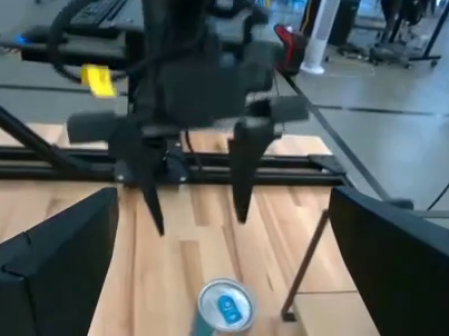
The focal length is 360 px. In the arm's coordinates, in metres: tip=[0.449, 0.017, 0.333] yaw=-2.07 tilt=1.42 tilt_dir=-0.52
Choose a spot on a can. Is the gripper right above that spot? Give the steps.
Can: pixel (225, 309)
Going straight down, the gripper lands: below the image
Offset right in the image ≈ 0.042 m
Offset up in the image ≈ 0.112 m
Image right, in the arm's axes = (cos(yaw), sin(yaw)) = (cos(-2.07), sin(-2.07)) = (-0.479, -0.878)
Image up, in the arm's axes = (-sin(yaw), cos(yaw)) = (0.878, -0.479)
Move = offset right * image right + offset up * image up = 0.042 * (-0.479, -0.878) + 0.112 * (0.878, -0.479) = (0.078, -0.091) m
New position = tip + move = (0.449, 0.017) + (0.078, -0.091) = (0.527, -0.074) m
Length of the move = sqrt(0.078^2 + (-0.091)^2) = 0.120 m
Lined up (within 0.02 m)? 0.120 >= 0.02, so no
